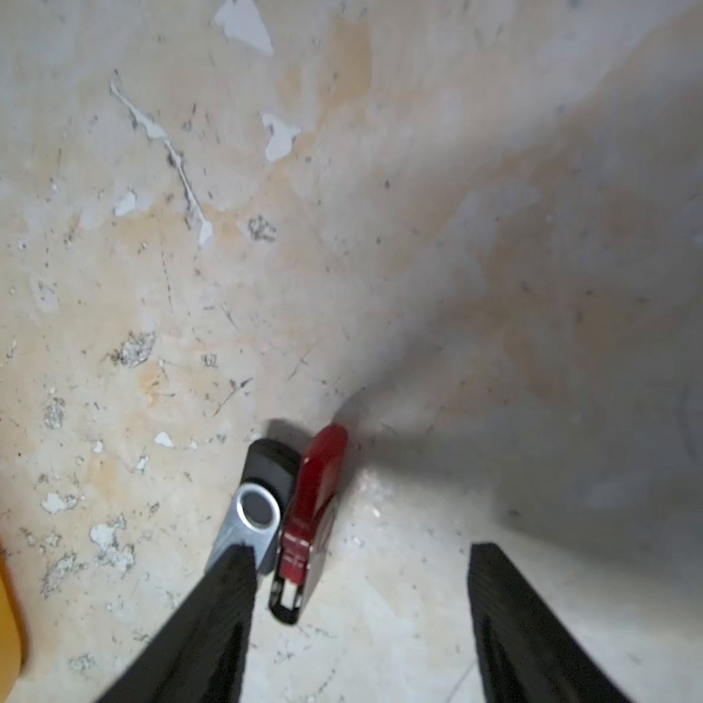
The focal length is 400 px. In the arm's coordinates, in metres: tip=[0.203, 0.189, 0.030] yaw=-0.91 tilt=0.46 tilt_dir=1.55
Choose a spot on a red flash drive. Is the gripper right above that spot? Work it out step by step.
Red flash drive: pixel (309, 519)
Spot straight below the gripper: (372, 510)
Error right in the image ≈ -0.012 m
Error up in the image ≈ 0.004 m
Image right, in the arm's axes = (cos(yaw), sin(yaw)) = (cos(-0.91), sin(-0.91)) = (0.614, -0.790)
Image up, in the arm's axes = (-sin(yaw), cos(yaw)) = (0.790, 0.614)
Move = error right × image right + error up × image up = -0.012 × (0.614, -0.790) + 0.004 × (0.790, 0.614) = (-0.004, 0.012) m
New position = tip + move = (0.203, 0.189) + (-0.004, 0.012) = (0.199, 0.201) m
Distance to move = √((-0.004)² + 0.012²) = 0.013 m
Lined up (within 0.02 m)? 0.013 < 0.02, so yes
